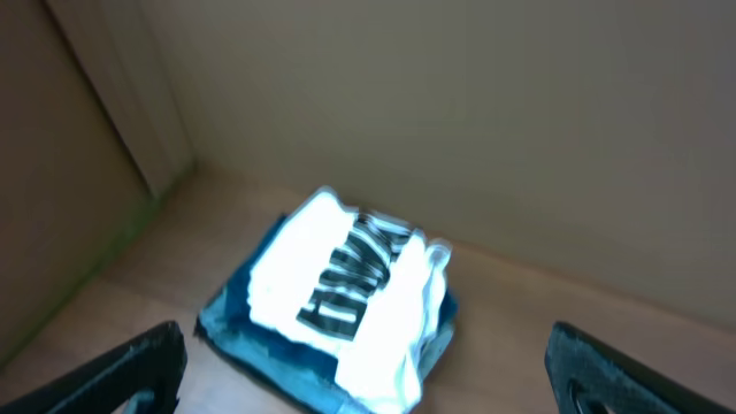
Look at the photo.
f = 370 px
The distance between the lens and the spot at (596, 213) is 50.8 centimetres.
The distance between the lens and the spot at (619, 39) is 34.8 centimetres.
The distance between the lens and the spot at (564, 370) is 8.7 centimetres.
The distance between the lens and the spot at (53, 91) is 47.6 centimetres.
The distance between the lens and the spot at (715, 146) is 39.1 centimetres.
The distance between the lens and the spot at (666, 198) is 45.5 centimetres.
